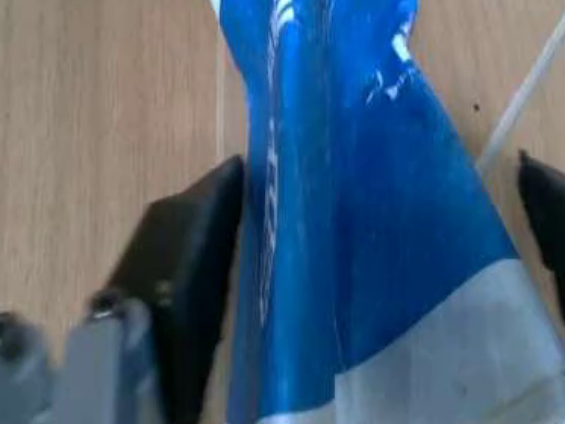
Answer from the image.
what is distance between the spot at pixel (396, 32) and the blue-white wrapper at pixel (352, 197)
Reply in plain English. Close to 0.039 m.
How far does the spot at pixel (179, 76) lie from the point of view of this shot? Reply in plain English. 0.161 m, roughly.
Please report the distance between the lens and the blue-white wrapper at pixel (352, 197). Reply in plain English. Estimated at 0.127 m.
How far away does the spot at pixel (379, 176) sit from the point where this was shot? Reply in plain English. Roughly 0.125 m from the viewpoint.
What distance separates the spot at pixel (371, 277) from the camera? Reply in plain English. About 0.119 m.
